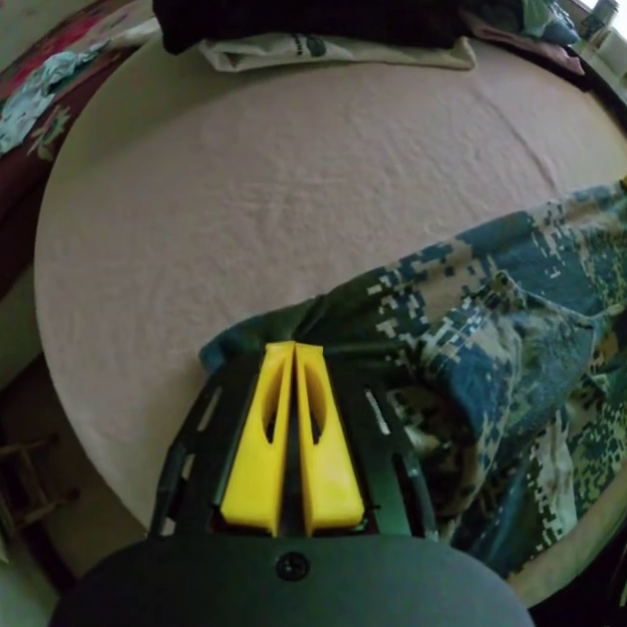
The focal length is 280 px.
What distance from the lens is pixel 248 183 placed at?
0.164m

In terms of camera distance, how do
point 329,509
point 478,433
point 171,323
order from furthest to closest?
point 171,323
point 478,433
point 329,509

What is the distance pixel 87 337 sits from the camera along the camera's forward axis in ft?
0.470

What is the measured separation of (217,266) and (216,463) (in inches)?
4.49

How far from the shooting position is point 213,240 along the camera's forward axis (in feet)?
0.511

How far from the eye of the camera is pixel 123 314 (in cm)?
14.6

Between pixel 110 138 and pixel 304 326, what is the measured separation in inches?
9.47

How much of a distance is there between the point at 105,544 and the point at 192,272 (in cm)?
121.4

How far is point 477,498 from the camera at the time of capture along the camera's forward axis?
0.118 meters

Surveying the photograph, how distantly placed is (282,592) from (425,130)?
0.254 meters

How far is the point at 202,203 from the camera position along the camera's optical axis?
161 mm

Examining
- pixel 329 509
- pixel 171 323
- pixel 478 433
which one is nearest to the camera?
pixel 329 509

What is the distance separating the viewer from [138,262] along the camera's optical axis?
6.04 inches

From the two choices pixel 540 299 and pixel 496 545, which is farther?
pixel 540 299

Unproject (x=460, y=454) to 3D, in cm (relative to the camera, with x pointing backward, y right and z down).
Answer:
(-10.1, 6.4, 5.8)

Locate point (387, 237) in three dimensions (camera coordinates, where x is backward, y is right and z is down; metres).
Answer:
(-0.157, 0.042, -0.044)

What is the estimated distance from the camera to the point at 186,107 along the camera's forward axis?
183mm

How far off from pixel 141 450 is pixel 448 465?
0.162 metres

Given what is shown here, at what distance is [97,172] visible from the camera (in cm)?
17.1

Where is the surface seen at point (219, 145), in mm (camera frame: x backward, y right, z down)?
(-172, -63, -120)

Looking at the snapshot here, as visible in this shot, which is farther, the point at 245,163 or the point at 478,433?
the point at 245,163

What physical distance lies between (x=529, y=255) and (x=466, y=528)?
0.173 meters

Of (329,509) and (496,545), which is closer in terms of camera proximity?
(329,509)
